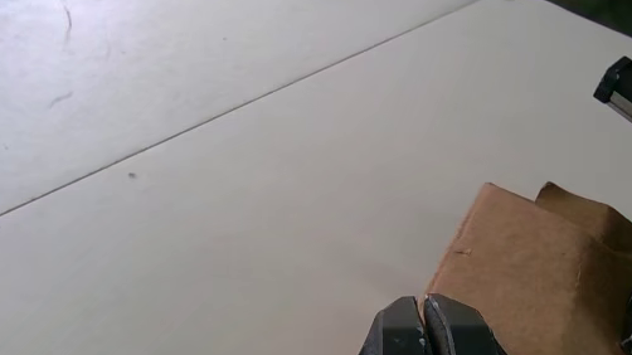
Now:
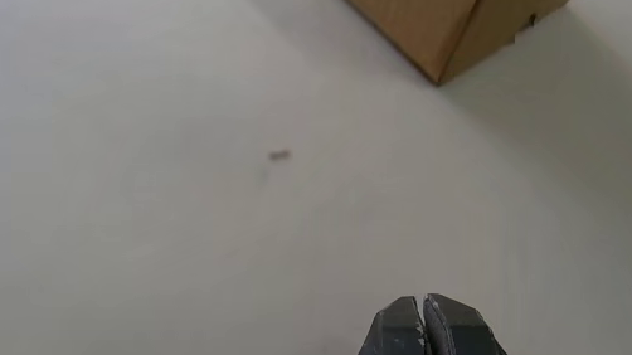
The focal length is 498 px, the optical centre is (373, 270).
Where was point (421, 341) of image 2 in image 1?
on the gripper
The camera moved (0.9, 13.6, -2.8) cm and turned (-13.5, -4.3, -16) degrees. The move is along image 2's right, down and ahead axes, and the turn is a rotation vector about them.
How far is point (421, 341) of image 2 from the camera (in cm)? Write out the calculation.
Same point in image 1: it moves with the camera, so can't triangulate
Estimated depth ~ 7.5 cm
